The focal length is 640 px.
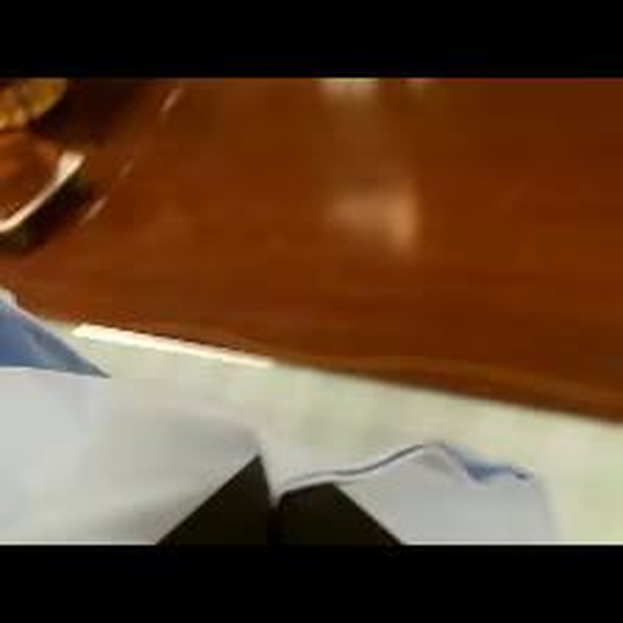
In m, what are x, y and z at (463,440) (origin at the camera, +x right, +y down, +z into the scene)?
(0.206, 0.101, 0.683)

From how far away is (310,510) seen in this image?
149 mm

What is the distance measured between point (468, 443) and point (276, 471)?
54.0cm

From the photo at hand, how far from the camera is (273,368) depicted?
2.590 feet

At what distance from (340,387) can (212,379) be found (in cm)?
16.2

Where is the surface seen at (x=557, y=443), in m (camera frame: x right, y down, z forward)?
(0.296, 0.100, 0.659)

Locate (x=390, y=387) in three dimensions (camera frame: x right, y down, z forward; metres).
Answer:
(0.139, 0.048, 0.739)

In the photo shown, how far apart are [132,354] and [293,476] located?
69.9 centimetres

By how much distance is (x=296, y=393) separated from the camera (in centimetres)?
76.2

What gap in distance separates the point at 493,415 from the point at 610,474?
0.401 ft

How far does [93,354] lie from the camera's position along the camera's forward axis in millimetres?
859

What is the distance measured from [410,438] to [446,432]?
1.54 inches

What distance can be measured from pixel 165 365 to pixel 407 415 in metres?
0.32

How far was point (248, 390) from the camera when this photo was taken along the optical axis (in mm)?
778

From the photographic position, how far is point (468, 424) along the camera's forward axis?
0.69 metres

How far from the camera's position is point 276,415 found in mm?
750

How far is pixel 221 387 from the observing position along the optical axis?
0.79 meters

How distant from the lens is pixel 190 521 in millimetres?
141
